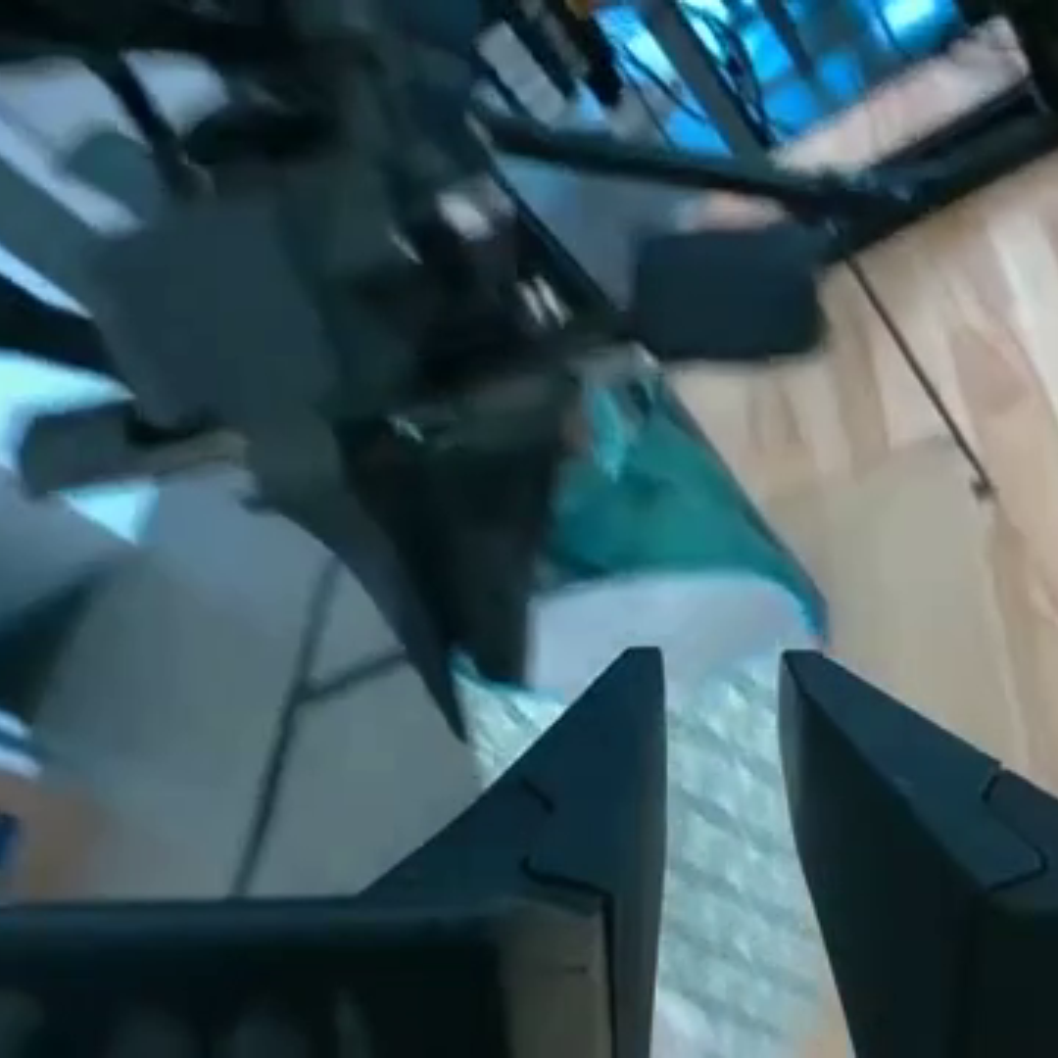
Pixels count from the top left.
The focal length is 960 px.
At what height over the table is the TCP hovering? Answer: ~0.306 metres
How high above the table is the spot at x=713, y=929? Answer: ~0.211 metres
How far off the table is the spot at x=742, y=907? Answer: ~0.207 metres
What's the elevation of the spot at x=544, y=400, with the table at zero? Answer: ~0.288 metres
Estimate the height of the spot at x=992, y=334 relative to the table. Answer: ~0.000 metres
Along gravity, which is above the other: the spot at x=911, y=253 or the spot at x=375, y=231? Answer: the spot at x=375, y=231
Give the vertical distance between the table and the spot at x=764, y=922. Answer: ~0.199 metres
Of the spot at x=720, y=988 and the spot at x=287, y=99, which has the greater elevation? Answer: the spot at x=287, y=99
